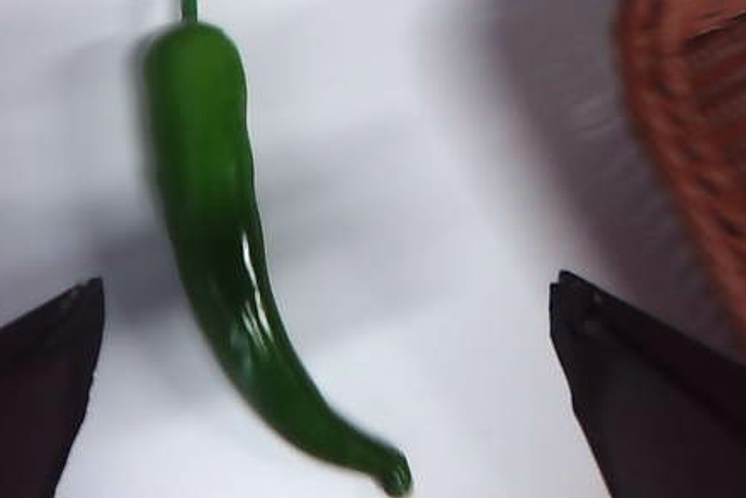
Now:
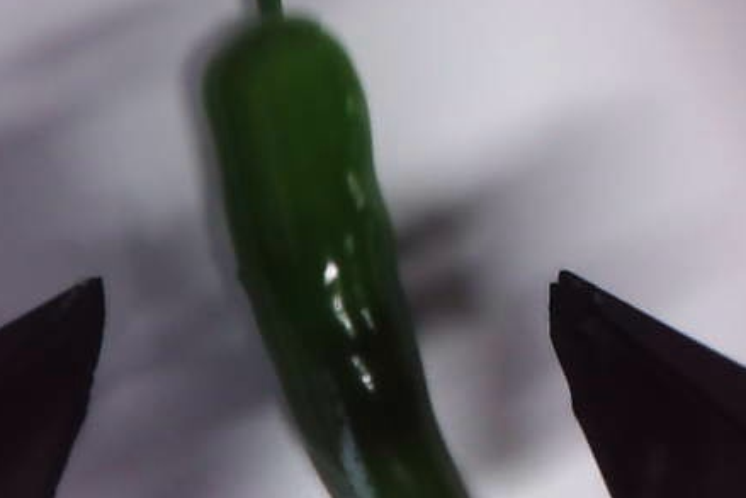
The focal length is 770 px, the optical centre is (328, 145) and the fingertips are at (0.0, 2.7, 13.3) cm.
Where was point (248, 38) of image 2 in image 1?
[175, 30]
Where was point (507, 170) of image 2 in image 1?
[331, 152]
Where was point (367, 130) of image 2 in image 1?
[244, 95]
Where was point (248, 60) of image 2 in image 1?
[179, 48]
